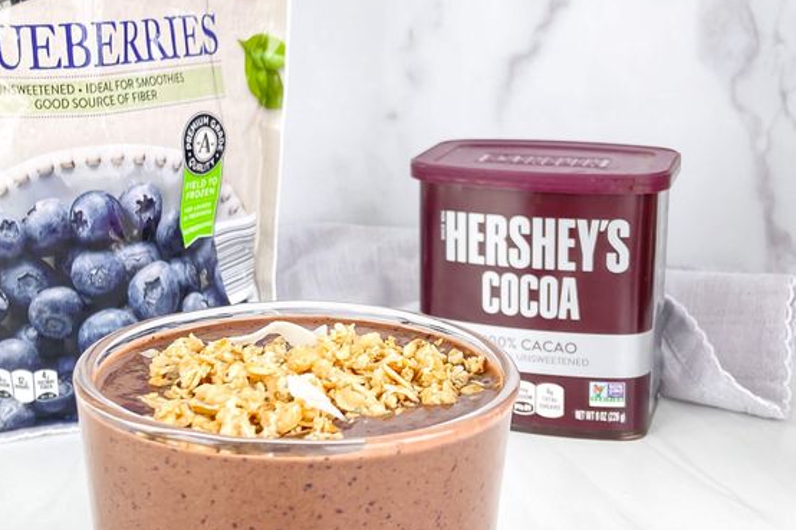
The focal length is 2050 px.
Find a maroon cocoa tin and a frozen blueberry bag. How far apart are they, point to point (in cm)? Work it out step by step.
Maroon cocoa tin: pixel (555, 270), depth ≈ 75.6 cm
Frozen blueberry bag: pixel (71, 107), depth ≈ 76.3 cm
Offset across the image ≈ 19.0 cm
Depth offset = 76.3 − 75.6 = 0.7 cm
Distance = √(offset across the image² + depth offset²) = √(19.0² + 0.7²) = 19.0 cm
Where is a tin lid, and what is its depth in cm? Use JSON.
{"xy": [549, 165], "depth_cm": 76.7}
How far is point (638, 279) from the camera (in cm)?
74.6
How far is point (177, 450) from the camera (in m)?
0.486
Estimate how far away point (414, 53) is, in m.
0.907
